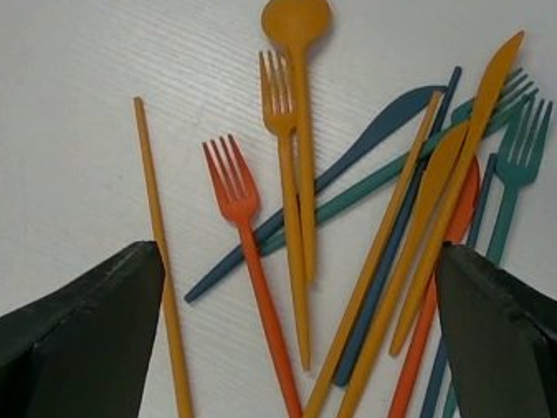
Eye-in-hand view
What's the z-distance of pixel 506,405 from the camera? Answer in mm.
100 mm.
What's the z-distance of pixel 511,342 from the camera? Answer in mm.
96 mm.
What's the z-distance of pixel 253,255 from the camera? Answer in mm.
354 mm.
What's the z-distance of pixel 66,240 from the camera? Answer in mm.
382 mm.
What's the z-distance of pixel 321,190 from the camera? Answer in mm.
363 mm.
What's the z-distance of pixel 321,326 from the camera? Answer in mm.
351 mm.
